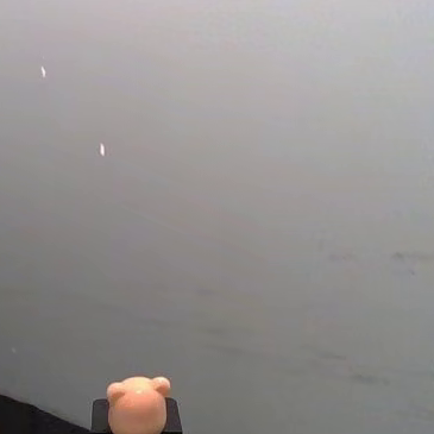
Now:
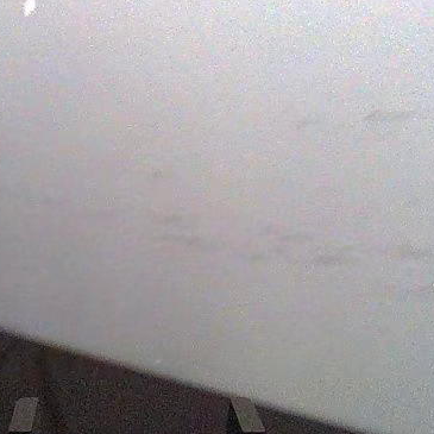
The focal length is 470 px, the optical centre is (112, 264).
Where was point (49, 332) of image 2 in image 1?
hidden
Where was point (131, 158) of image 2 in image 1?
[181, 273]
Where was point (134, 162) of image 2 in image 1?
[184, 276]
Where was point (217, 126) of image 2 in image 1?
[256, 251]
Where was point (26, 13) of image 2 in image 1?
[96, 153]
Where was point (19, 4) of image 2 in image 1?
[90, 146]
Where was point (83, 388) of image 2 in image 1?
out of view
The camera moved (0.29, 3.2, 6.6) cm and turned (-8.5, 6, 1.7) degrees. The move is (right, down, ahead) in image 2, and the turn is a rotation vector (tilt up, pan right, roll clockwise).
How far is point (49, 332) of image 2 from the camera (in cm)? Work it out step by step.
Same point in image 1: hidden, so can't triangulate
Depth ~ 56.4 cm
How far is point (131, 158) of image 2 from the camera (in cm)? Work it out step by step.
Same point in image 1: (181, 273)
Lens distortion: small
Corrected for the turn = (181, 273) rotated by (8.5, -6, -1.7) degrees = (131, 202)
Parallax in y = 202 - 158 = 44 px
Pixels from centre = 202 - 264 = -62 px
Depth = (focal length * move down - pixels from centre * move ahead) / parallax = (470 * 3.2 - (-62) * 6.6) / 44 = (1504 - (-409.2)) / 44 = 1913.2 / 44 = 43.5 cm
